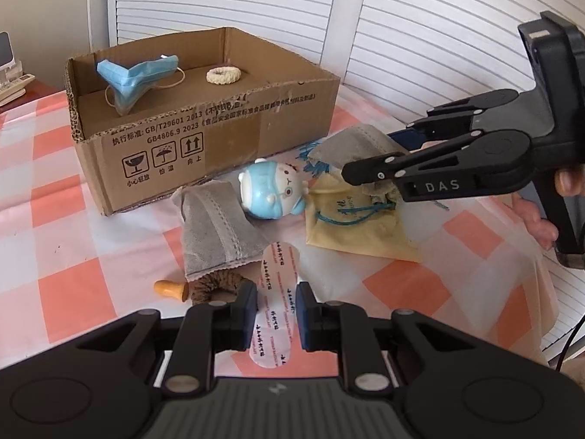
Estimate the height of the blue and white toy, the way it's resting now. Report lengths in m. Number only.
0.041
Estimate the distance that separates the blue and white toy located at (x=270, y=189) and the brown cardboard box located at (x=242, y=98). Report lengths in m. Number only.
0.081
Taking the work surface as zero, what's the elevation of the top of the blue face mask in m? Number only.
0.063
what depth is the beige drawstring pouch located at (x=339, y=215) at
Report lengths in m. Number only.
0.250
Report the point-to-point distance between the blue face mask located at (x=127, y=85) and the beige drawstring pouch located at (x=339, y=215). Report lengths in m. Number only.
0.260
